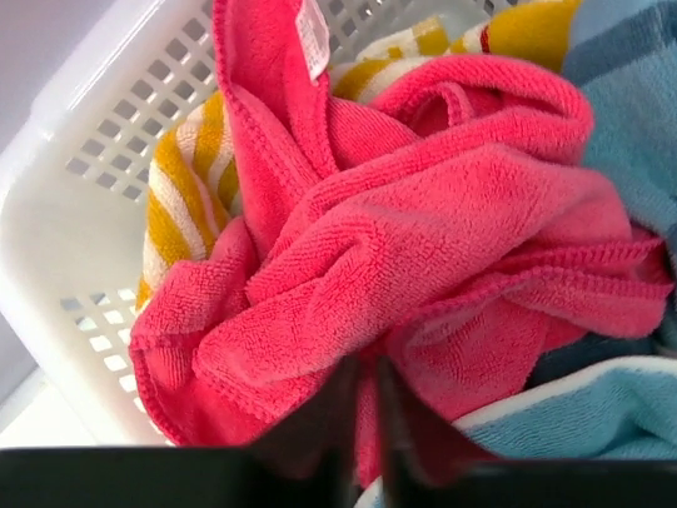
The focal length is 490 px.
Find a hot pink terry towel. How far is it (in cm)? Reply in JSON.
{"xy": [426, 225], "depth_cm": 13.2}
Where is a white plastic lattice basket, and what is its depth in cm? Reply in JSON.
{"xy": [58, 224], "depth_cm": 19.4}
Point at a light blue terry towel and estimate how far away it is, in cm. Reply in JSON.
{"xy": [667, 71], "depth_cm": 14.2}
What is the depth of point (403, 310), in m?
0.136
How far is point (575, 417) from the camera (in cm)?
16.0
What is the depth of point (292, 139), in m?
0.178
